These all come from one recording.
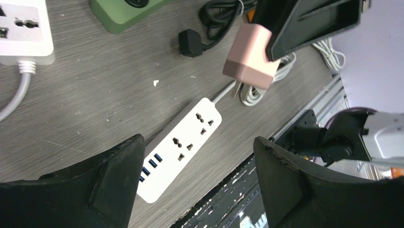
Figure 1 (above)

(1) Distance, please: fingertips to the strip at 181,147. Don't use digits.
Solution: One hundred thirty millimetres.
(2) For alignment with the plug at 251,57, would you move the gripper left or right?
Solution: Right.
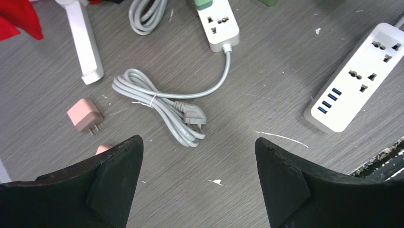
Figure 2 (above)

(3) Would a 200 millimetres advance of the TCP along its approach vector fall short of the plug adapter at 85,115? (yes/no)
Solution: No.
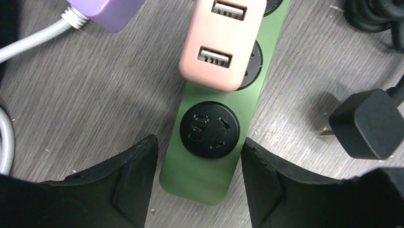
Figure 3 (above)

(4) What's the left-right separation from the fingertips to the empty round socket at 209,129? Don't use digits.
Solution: Seven millimetres to the right.
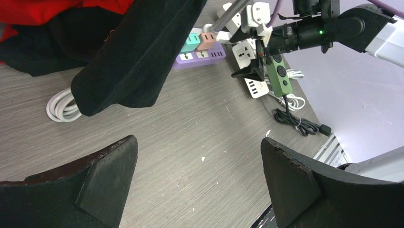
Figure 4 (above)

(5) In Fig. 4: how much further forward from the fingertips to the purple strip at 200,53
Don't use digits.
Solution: Three hundred sixty-one millimetres.
